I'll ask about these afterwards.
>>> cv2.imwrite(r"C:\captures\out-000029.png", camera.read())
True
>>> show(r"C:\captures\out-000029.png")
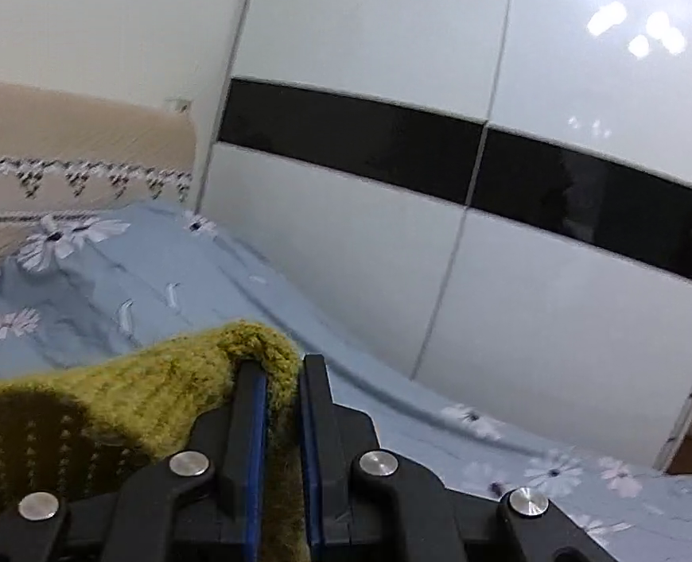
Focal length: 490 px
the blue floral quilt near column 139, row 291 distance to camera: 3.3 feet.
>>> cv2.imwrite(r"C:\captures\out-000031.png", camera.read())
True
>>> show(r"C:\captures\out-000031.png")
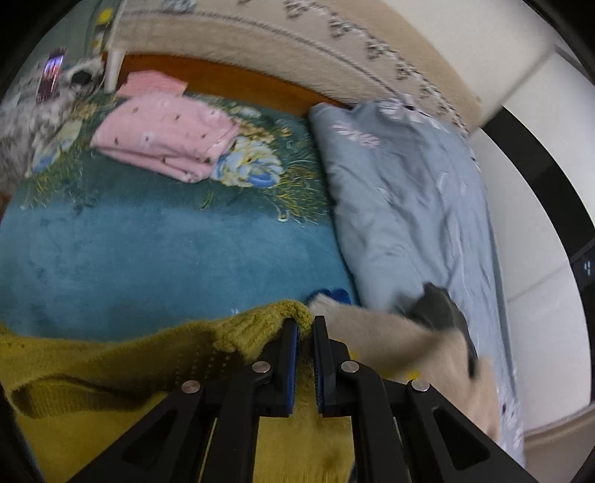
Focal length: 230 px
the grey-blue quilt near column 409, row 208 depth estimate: 1.8 feet.
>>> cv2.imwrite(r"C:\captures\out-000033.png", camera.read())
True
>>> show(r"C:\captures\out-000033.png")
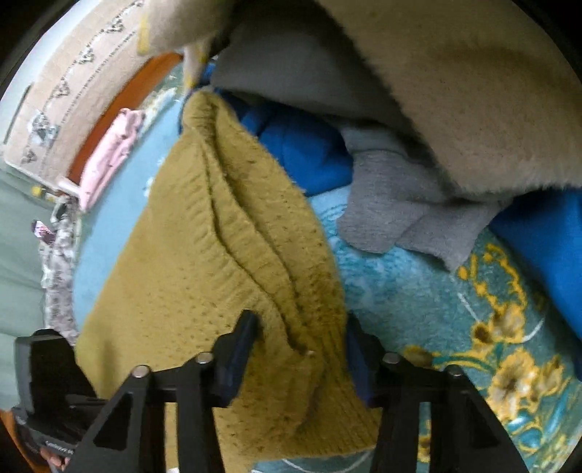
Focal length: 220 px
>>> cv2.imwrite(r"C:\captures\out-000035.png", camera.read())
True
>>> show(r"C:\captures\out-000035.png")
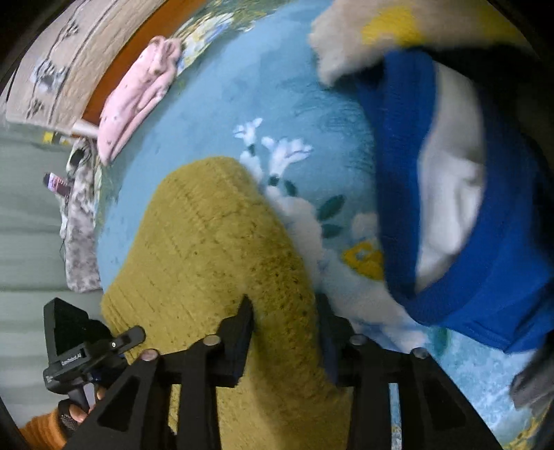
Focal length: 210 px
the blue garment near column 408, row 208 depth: 0.3 feet.
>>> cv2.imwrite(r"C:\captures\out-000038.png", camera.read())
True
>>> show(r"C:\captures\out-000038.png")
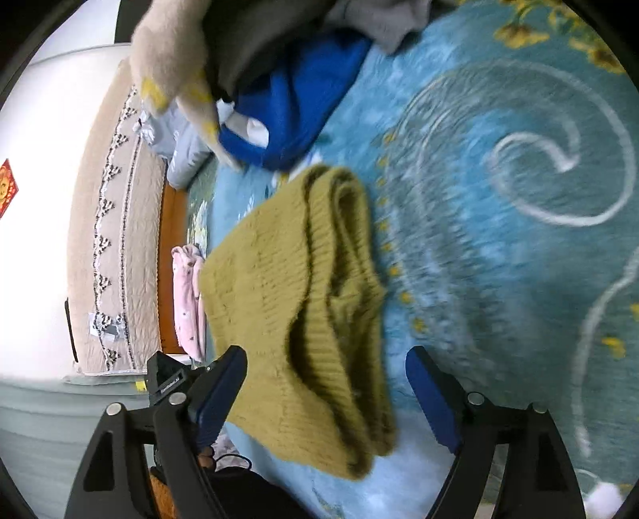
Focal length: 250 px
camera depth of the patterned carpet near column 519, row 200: 0.3 feet.
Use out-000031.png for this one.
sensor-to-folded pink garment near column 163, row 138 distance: 1.1 feet.
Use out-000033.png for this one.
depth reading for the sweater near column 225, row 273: 0.4 feet.
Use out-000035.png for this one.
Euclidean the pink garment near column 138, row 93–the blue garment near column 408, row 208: 1.6 feet.
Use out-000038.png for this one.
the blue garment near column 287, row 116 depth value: 0.6 feet.
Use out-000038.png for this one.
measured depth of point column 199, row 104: 0.7 feet.
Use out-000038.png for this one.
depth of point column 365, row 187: 0.5 feet.
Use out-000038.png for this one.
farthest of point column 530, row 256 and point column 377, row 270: Point column 377, row 270.
